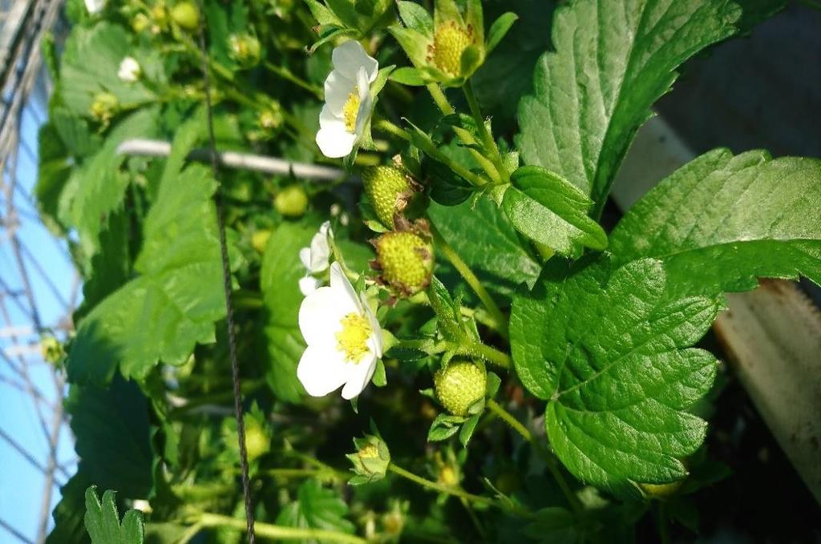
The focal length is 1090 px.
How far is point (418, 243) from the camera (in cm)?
23.0
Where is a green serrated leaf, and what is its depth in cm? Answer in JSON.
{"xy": [162, 283], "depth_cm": 36.1}
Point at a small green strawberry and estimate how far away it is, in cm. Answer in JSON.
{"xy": [459, 386], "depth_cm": 24.3}
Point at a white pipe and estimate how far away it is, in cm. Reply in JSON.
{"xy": [233, 159], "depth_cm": 39.5}
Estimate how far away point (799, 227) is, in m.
0.24
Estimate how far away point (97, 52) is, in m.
0.50
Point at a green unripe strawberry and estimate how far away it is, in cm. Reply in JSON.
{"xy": [404, 261], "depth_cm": 22.8}
